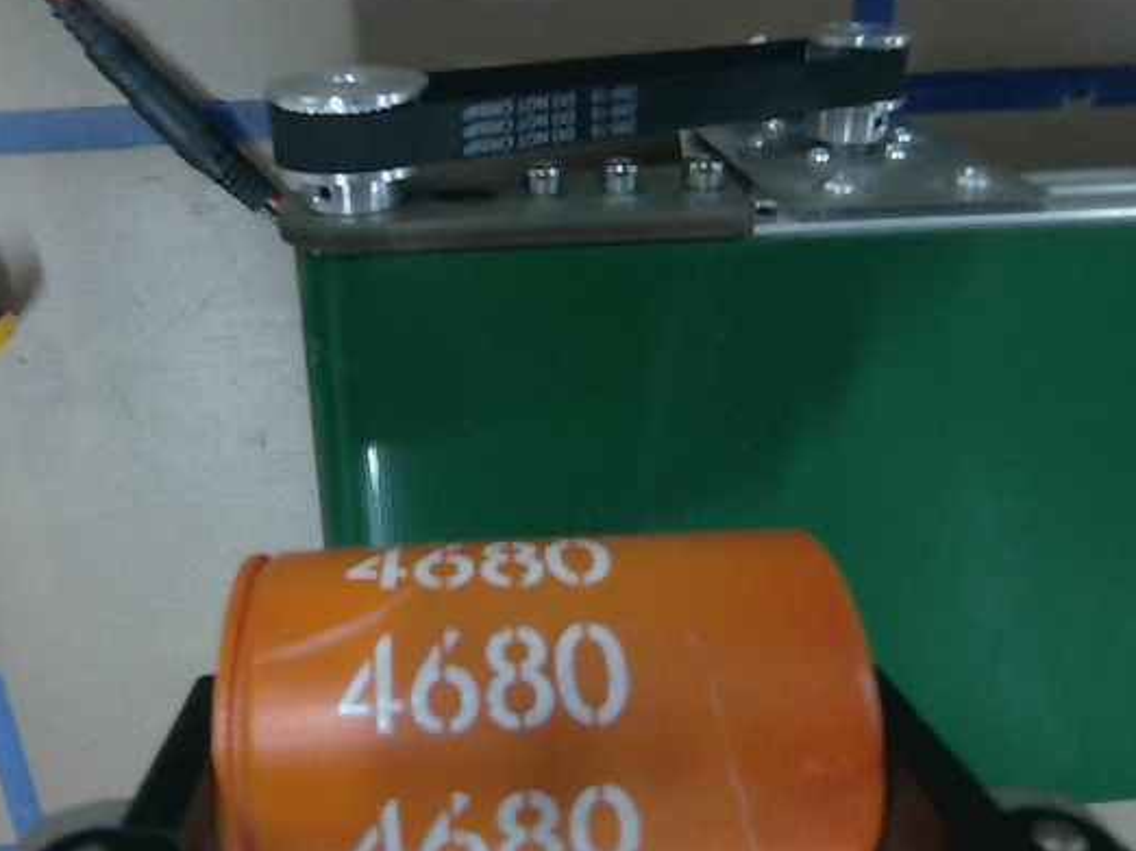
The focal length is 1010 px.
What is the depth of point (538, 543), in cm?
12.6
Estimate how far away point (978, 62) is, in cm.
23.8
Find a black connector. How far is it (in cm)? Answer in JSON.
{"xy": [173, 114], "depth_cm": 22.5}
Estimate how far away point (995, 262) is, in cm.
18.2
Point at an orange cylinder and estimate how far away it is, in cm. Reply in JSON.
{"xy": [632, 693], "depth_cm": 10.9}
